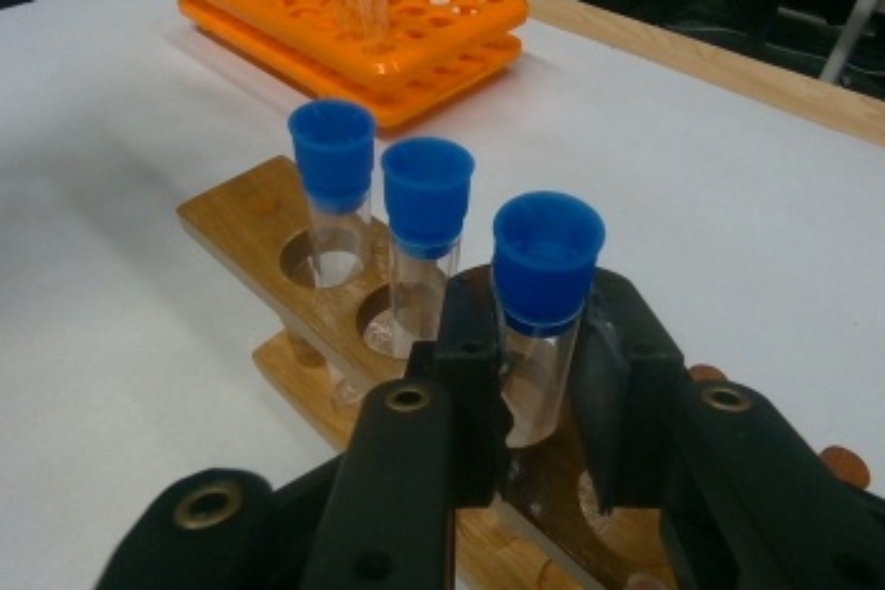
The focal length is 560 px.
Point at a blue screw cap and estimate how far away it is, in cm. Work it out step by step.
Position in the image: (425, 164)
Endpoints: (428, 138), (428, 258)
Apparent size = 258 - 138 = 120 px
Actual size ≈ 2.0 cm
Depth = focal length · actual size / apparent size = 560 · 2.0 / 120 = 9.3 cm
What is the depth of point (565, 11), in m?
0.486
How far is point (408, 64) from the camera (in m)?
0.286
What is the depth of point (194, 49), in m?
0.394
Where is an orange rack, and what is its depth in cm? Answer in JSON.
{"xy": [448, 44], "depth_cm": 30.1}
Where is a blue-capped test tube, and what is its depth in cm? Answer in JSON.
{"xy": [550, 227], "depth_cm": 7.1}
